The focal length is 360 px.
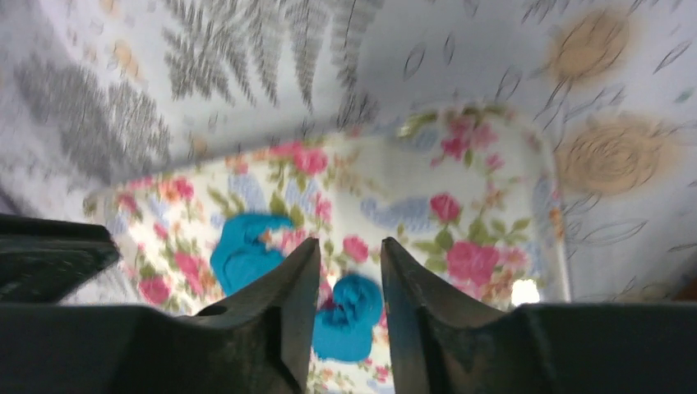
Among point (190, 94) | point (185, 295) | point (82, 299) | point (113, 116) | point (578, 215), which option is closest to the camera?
point (578, 215)

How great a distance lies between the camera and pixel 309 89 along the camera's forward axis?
0.507ft

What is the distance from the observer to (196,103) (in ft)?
0.605

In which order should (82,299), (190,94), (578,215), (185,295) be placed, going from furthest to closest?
(82,299), (185,295), (190,94), (578,215)

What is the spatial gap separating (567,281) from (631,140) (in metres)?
0.065

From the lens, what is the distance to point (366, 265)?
191 millimetres

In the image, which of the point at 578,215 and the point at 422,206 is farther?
the point at 422,206

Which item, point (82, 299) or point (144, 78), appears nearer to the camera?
point (144, 78)

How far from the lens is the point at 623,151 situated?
0.394ft

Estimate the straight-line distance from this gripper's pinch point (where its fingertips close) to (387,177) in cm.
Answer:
3.5

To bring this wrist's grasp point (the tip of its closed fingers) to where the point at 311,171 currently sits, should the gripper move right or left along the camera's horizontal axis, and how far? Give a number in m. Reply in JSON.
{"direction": "left", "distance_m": 0.019}

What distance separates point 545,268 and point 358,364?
14.2 centimetres

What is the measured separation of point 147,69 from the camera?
0.609ft

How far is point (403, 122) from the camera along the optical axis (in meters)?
0.145

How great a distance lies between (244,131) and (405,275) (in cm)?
12.1

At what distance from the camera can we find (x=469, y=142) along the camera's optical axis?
0.456 ft

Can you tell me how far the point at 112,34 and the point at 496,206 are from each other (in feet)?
0.685

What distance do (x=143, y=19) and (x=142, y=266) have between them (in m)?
0.204

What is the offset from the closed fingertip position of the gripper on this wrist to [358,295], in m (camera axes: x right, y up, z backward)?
(0.005, -0.034, -0.050)

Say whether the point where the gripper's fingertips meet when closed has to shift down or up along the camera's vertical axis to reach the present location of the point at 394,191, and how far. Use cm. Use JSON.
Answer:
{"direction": "up", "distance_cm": 2.3}

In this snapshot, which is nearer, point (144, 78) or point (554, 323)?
point (554, 323)

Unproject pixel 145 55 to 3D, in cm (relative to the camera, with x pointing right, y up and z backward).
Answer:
(-10.7, 7.5, -18.2)

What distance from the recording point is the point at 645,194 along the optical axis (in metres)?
0.124

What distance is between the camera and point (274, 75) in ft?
0.517

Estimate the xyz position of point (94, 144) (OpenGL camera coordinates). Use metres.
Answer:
(-0.175, 0.039, -0.238)

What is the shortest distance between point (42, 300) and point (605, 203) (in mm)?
273

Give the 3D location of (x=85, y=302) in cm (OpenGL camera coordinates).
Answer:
(-30.2, -11.5, -39.9)
